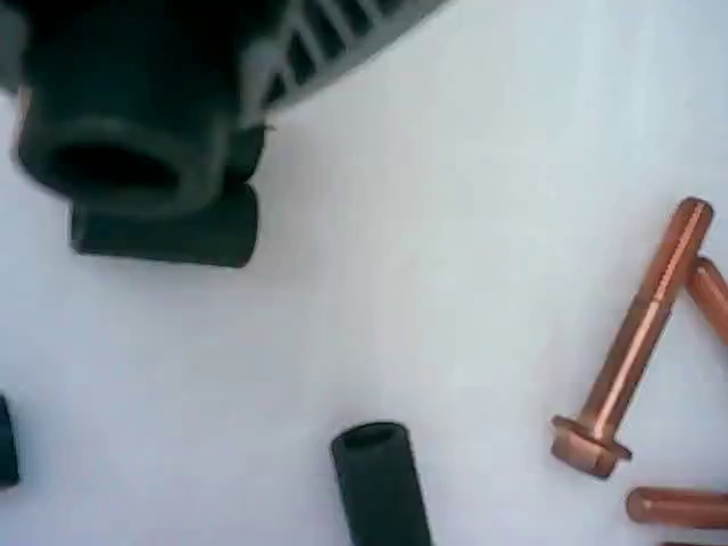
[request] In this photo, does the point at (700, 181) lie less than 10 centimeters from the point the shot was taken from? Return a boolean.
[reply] false
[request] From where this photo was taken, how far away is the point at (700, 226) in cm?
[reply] 19.5 centimeters
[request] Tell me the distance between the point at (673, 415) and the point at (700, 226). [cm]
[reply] 7.4 centimeters
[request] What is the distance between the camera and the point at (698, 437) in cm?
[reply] 19.8 centimeters
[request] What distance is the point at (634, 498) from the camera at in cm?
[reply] 19.6 centimeters
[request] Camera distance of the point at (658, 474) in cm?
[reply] 19.9 centimeters
